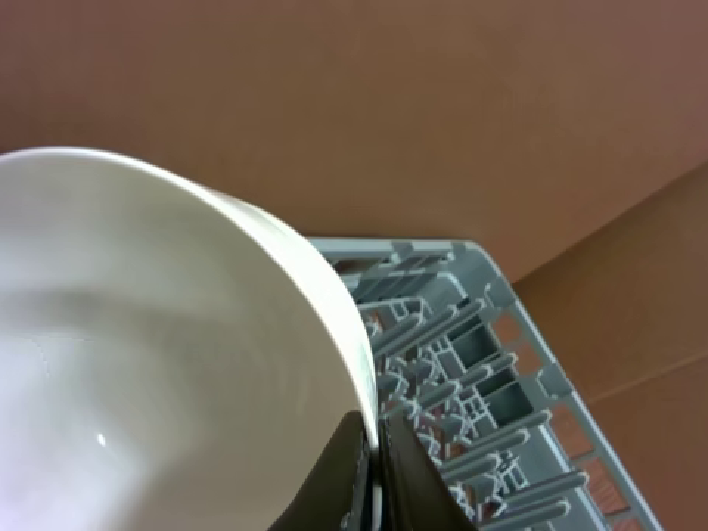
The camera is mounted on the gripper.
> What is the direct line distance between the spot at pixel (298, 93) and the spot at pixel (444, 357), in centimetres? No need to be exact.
Roughly 32 centimetres.
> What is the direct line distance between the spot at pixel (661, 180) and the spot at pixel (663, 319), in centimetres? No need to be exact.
Roughly 17 centimetres.
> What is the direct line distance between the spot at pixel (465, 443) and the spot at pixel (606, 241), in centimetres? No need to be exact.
Roughly 35 centimetres.
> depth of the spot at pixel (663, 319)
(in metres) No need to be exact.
Roughly 0.57 metres.
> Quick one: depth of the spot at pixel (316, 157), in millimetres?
Roughly 277 millimetres.
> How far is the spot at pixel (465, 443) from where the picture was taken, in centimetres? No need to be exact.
Roughly 42 centimetres.
